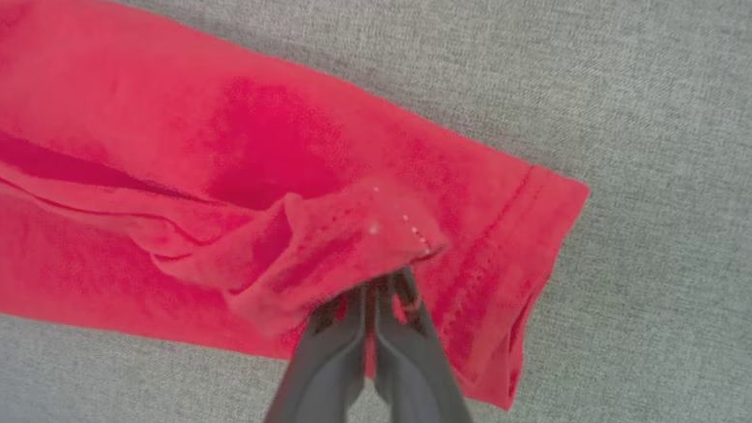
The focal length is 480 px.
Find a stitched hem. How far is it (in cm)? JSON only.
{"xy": [520, 255], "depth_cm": 14.0}
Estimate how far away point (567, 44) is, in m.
0.151
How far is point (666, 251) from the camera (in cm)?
14.9
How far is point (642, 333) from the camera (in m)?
0.151
